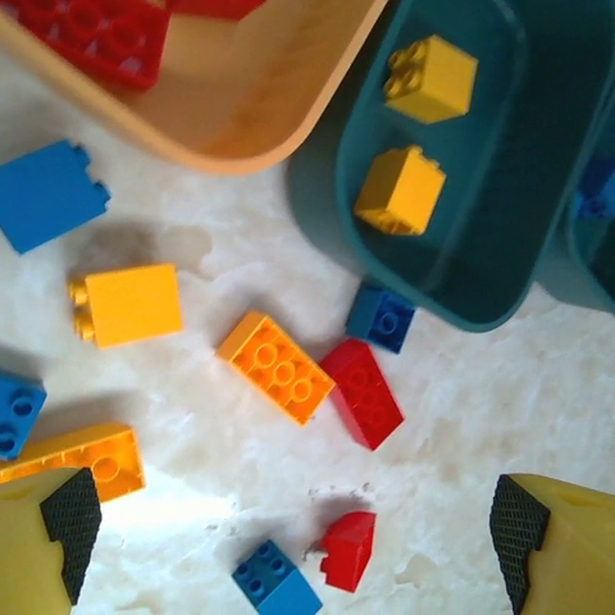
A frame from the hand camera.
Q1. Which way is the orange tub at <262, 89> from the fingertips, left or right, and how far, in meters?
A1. 0.018 meters left

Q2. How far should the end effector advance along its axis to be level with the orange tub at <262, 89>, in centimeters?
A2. around 21.7 centimeters

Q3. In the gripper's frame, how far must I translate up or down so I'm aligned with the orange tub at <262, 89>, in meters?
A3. 0.061 meters up

